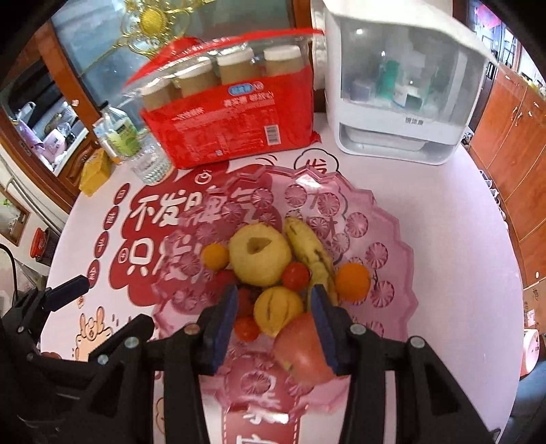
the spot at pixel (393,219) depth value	19.3 centimeters.
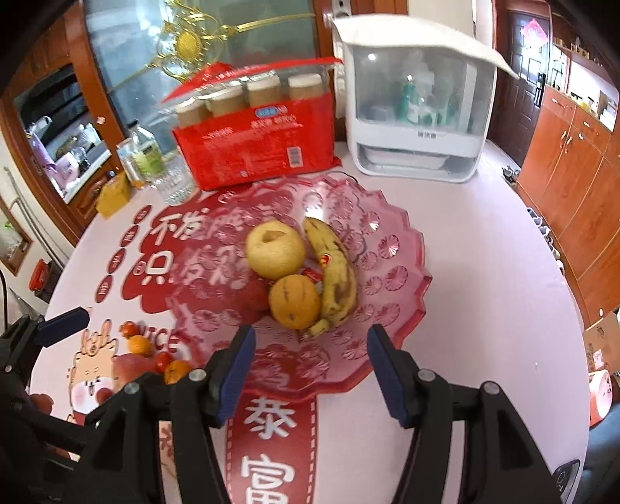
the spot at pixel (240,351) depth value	9.4 centimeters.
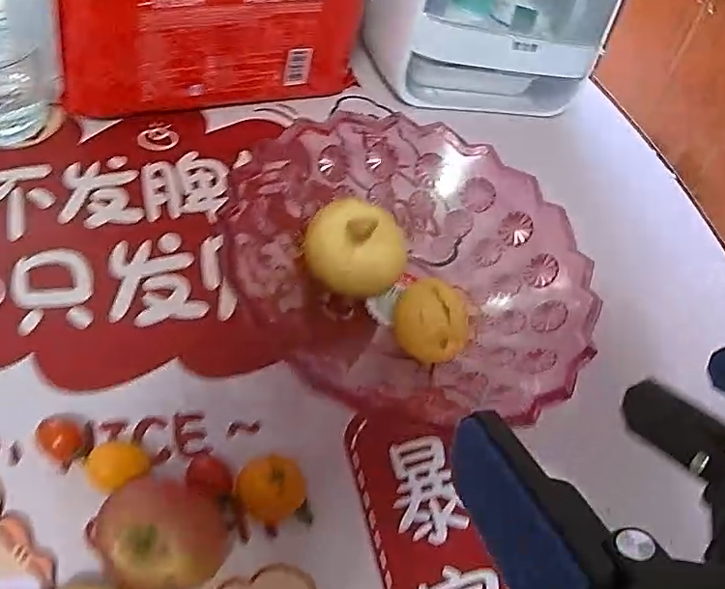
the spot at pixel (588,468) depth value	40.4 centimeters.
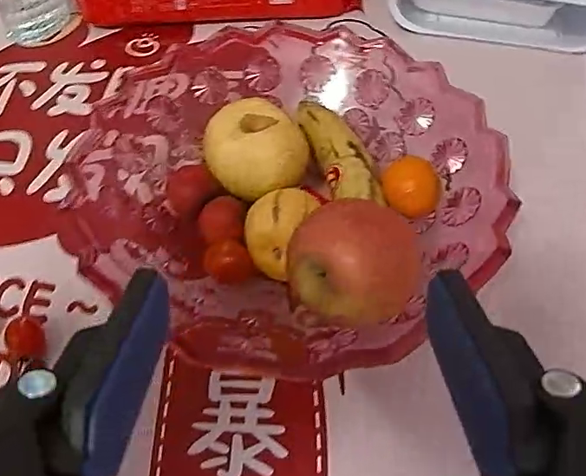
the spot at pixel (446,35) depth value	48.5 centimeters.
